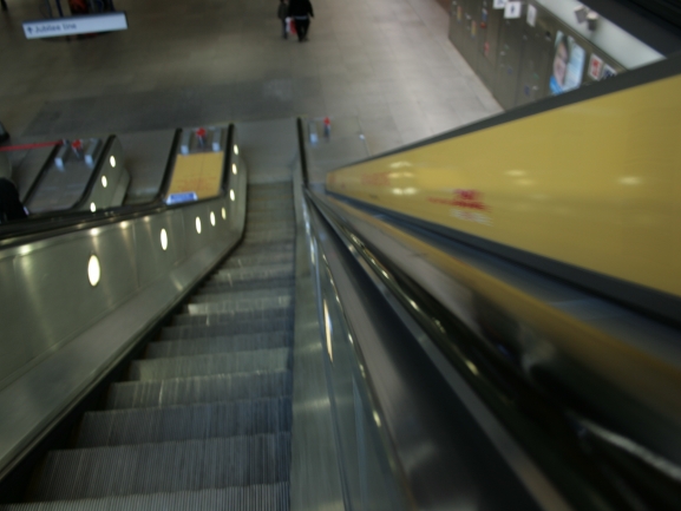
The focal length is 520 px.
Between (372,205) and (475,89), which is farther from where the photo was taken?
(475,89)

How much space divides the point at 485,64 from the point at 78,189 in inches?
312

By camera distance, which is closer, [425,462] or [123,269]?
[425,462]

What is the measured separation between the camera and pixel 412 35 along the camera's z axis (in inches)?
521

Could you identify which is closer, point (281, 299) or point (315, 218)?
point (315, 218)

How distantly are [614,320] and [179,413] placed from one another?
1733 millimetres

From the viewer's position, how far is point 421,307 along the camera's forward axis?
86 centimetres

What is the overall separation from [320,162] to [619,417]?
8163mm

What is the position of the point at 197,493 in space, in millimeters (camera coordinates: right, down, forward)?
(-436, 728, 1566)

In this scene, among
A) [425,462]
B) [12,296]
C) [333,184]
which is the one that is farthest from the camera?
[333,184]

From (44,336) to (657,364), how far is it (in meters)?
2.30

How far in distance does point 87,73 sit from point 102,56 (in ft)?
4.08

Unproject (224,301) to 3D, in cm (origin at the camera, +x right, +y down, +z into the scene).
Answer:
(-92, 36, 407)

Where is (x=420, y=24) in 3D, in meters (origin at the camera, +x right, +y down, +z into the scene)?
(2.15, -6.21, 13.94)

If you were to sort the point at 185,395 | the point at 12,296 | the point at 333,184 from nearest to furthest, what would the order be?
the point at 12,296, the point at 185,395, the point at 333,184

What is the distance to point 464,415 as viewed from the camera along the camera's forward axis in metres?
0.58

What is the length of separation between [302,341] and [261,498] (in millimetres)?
928

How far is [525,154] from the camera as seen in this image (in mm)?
1683

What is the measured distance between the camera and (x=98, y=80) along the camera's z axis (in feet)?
39.3

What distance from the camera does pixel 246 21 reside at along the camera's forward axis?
14.7 meters

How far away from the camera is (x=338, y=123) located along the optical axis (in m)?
9.13

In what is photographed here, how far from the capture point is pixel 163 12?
15837mm

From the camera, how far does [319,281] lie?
7.86ft
